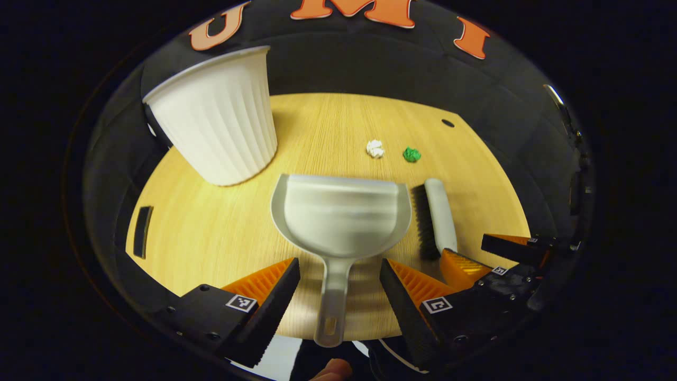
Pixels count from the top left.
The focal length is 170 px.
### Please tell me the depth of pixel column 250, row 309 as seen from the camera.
5.6 cm.

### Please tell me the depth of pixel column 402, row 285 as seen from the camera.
9.2 cm.

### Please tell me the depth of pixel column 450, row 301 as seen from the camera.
5.7 cm.

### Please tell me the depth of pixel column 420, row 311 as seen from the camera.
6.1 cm.

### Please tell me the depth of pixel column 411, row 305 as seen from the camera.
7.0 cm.

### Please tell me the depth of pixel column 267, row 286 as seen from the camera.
8.9 cm.

